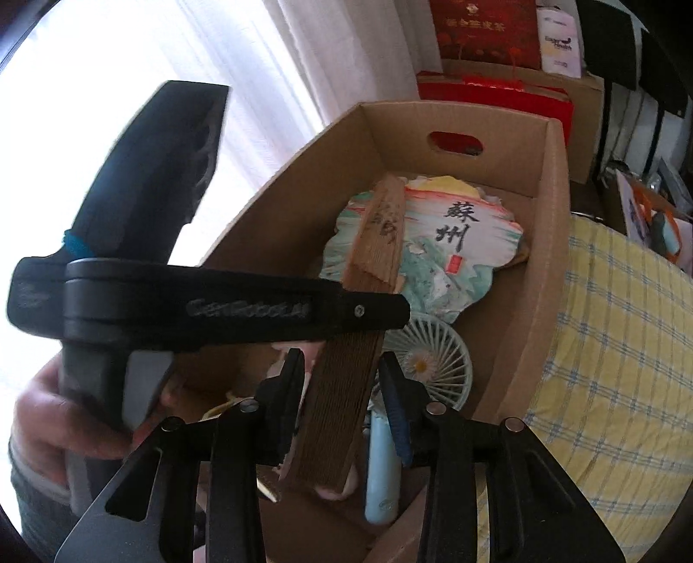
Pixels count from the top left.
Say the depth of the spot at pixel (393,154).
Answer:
approx. 31.8cm
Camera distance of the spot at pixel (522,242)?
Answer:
approx. 21.0cm
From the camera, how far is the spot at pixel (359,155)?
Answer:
approx. 30.2cm
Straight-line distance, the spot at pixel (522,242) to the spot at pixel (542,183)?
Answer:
approx. 6.6cm
